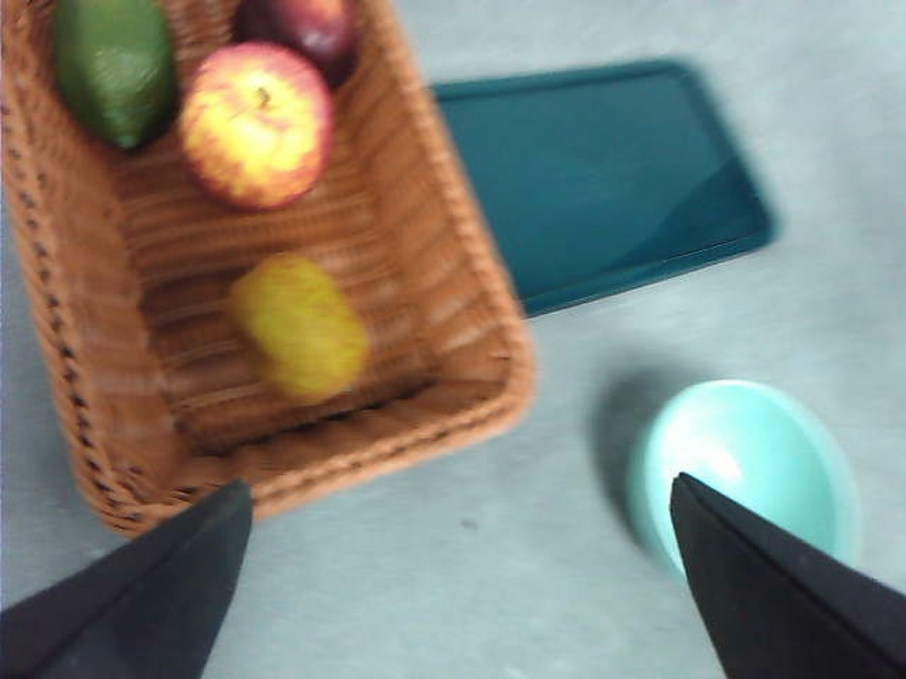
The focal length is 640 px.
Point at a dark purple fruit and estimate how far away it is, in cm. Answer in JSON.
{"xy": [300, 23], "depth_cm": 31.3}
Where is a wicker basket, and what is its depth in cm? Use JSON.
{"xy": [467, 333], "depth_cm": 32.5}
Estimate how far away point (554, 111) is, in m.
0.438
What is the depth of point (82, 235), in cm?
28.4
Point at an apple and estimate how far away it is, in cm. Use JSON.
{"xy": [256, 123], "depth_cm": 28.4}
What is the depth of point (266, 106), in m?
0.288
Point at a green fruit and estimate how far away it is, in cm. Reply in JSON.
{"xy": [115, 64], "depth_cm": 28.9}
